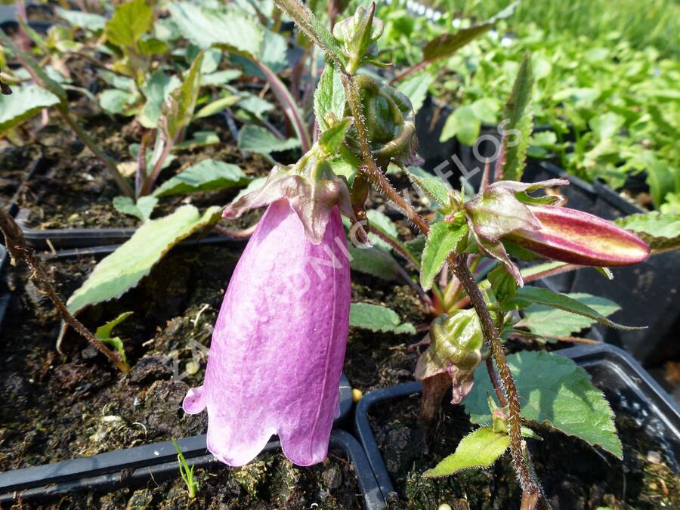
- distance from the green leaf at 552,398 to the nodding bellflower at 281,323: 8 centimeters
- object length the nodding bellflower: 6 centimeters
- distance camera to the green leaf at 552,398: 17 centimeters
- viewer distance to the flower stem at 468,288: 13 centimeters
